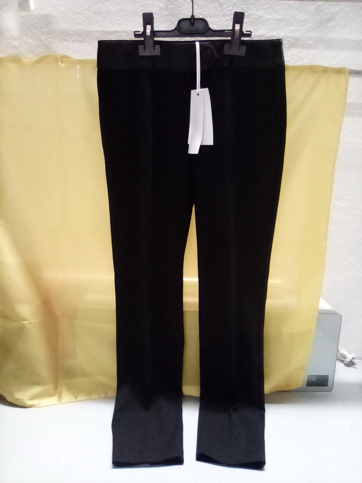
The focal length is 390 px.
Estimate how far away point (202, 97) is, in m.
0.74
